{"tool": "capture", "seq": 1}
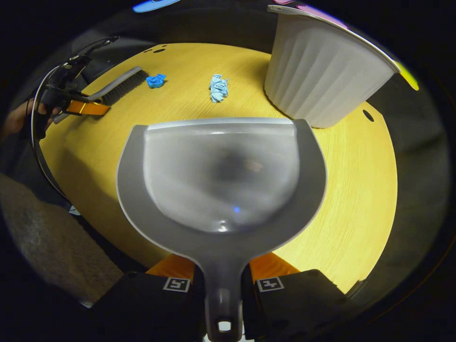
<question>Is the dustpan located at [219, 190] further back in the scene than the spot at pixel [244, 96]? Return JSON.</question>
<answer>{"estimate": false}</answer>
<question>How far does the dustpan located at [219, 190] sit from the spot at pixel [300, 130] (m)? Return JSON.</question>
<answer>{"estimate_m": 0.124}</answer>
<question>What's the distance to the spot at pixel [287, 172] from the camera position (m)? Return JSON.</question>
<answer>{"estimate_m": 0.159}</answer>
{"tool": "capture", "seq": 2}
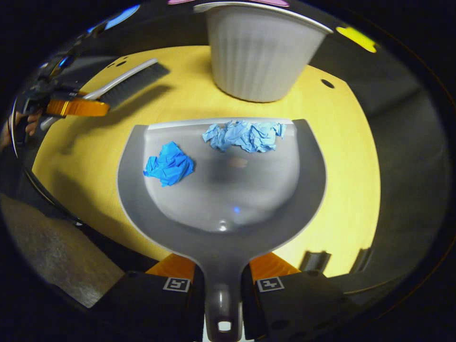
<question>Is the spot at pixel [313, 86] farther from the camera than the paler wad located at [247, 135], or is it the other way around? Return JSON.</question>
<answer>{"estimate": "spot at pixel [313, 86]"}</answer>
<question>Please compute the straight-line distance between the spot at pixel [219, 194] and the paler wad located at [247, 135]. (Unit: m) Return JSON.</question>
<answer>{"estimate_m": 0.082}</answer>
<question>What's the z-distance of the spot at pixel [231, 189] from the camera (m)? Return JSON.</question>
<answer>{"estimate_m": 0.161}</answer>
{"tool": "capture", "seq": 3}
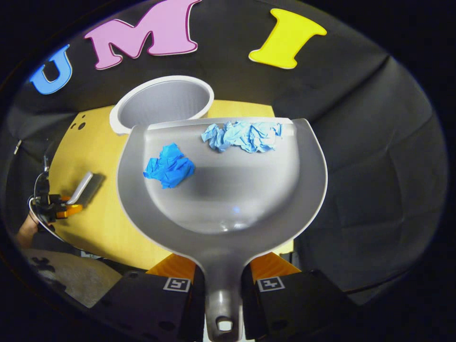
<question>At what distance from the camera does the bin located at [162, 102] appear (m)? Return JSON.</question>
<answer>{"estimate_m": 0.355}</answer>
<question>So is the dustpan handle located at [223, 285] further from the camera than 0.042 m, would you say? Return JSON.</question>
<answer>{"estimate": true}</answer>
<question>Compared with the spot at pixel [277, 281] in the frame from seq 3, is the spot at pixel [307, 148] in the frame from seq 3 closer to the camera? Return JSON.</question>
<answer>{"estimate": false}</answer>
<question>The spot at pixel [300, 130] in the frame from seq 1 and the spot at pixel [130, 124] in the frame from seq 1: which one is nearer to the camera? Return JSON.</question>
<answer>{"estimate": "spot at pixel [300, 130] in the frame from seq 1"}</answer>
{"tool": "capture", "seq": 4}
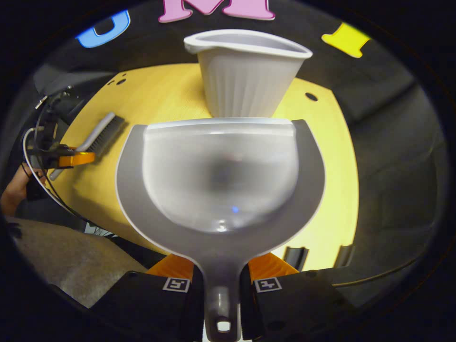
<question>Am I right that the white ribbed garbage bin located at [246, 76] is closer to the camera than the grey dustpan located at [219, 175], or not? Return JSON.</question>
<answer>{"estimate": false}</answer>
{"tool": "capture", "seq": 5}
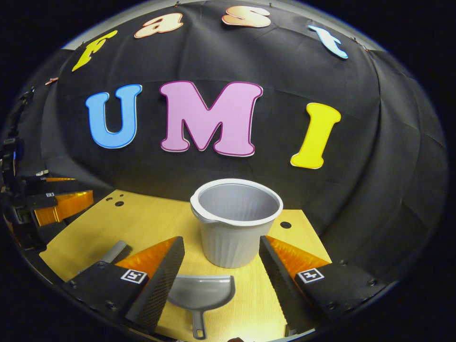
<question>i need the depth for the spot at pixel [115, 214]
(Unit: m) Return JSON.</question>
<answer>{"estimate_m": 0.561}</answer>
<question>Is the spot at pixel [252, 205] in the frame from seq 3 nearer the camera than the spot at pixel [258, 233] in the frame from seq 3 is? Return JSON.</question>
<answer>{"estimate": false}</answer>
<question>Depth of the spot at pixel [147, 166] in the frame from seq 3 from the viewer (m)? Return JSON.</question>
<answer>{"estimate_m": 0.158}</answer>
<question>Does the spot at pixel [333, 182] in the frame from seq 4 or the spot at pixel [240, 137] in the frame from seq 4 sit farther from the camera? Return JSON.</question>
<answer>{"estimate": "spot at pixel [333, 182] in the frame from seq 4"}</answer>
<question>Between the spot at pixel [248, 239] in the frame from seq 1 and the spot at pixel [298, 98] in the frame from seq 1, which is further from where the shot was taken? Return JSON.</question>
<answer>{"estimate": "spot at pixel [298, 98] in the frame from seq 1"}</answer>
